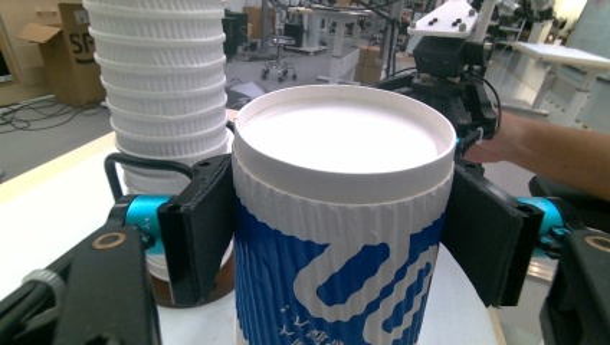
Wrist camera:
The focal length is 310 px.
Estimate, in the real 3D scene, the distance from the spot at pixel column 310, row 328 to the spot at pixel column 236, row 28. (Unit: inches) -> 162.2
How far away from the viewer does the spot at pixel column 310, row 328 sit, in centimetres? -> 8.1
